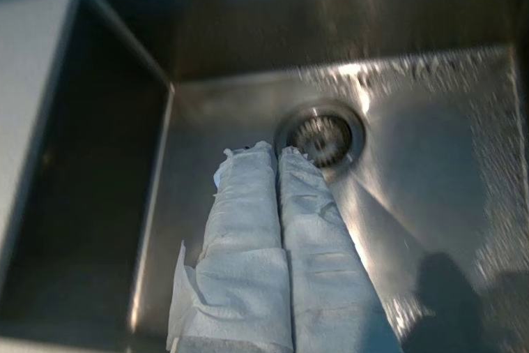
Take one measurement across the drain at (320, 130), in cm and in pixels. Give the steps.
Actual span ≈ 10.4 cm
Opposite edges: (288, 116), (361, 149)
Span in pixels = √((361 - 288)² + (149 - 116)²) = 80 px
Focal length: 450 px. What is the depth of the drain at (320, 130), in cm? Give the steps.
Distance = focal length × actual span / span in pixels = 450 × 10.4 / 80 = 58.5 cm
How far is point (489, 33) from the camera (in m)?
0.501
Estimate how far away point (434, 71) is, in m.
0.536
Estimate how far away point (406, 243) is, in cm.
48.4
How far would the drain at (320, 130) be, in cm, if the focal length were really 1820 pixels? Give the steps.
Distance = focal length × actual span / span in pixels = 1820 × 10.4 / 80 = 236.6 cm
